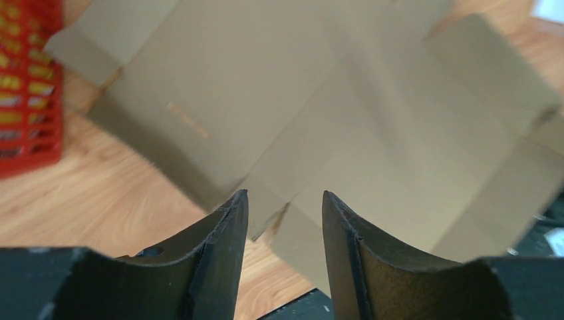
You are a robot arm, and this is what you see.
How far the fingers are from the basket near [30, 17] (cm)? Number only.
29.4

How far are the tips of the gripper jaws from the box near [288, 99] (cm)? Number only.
20.8

